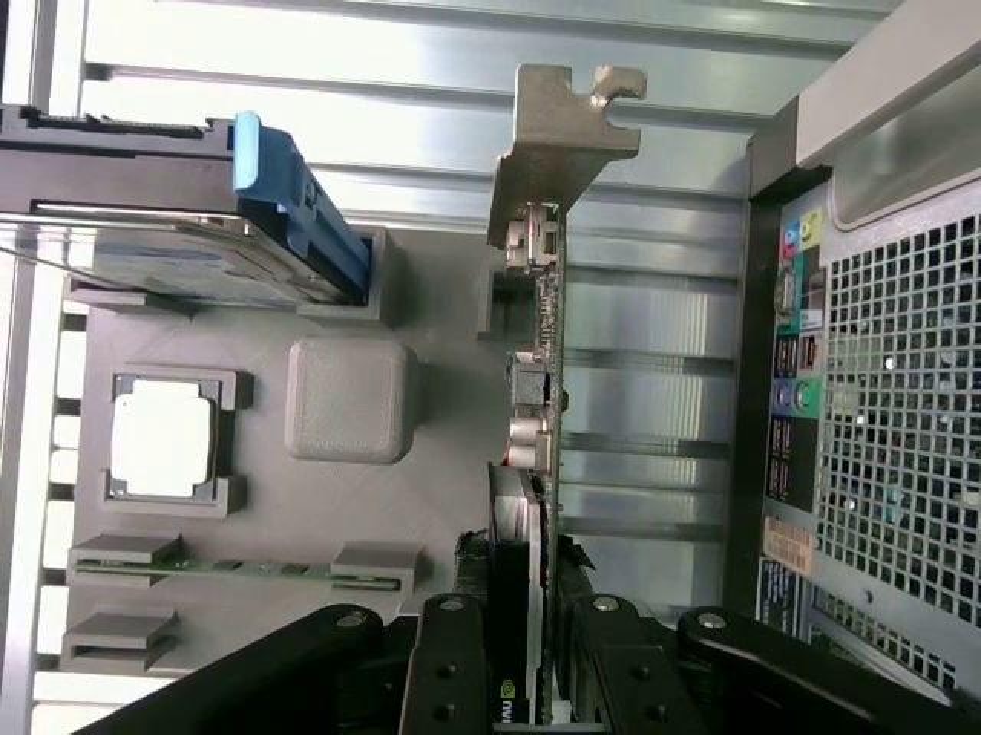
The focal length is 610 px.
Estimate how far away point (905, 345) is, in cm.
18.7
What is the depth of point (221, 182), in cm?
12.9
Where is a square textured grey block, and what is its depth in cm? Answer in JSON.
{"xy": [353, 389], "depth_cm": 13.8}
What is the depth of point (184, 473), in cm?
26.1
